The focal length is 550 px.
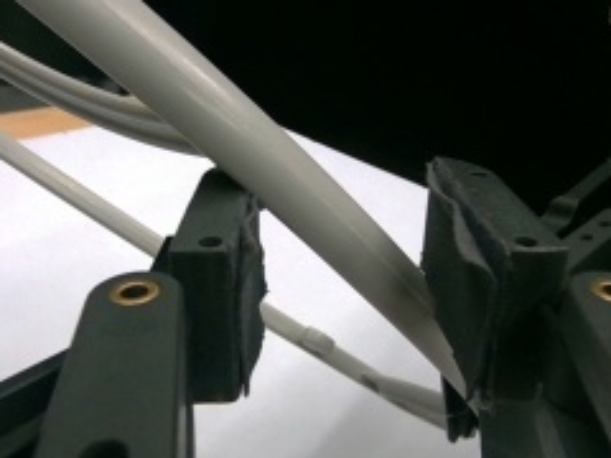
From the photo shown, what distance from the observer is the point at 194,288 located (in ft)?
0.27

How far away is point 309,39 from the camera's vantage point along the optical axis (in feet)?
4.17

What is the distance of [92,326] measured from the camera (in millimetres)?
69

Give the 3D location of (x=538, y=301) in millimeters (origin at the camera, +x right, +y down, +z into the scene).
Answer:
(35, 11, 82)

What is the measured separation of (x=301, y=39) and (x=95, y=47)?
126.9cm

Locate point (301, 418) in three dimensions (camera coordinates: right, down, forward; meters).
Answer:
(-0.002, 0.086, 0.250)

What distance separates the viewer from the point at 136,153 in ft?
1.54

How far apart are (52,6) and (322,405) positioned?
21.5cm

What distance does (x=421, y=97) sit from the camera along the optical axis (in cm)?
107.4

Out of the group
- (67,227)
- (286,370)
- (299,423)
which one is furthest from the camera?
(67,227)

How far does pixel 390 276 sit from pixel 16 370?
7.78 inches

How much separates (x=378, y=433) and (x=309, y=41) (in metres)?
1.15

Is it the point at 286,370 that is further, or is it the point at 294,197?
the point at 286,370

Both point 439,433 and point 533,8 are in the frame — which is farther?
point 533,8

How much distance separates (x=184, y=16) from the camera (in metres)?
1.43

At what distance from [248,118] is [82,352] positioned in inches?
1.98

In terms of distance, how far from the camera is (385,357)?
0.987ft

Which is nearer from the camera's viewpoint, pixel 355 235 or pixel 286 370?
pixel 355 235

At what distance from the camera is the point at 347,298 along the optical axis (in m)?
0.34

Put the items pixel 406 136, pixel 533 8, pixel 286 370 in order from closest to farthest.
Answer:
pixel 286 370 < pixel 533 8 < pixel 406 136

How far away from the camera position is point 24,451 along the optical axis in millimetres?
64

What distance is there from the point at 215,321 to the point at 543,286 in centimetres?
4.9

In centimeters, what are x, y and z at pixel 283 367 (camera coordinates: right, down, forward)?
(-1.1, 6.9, 27.6)
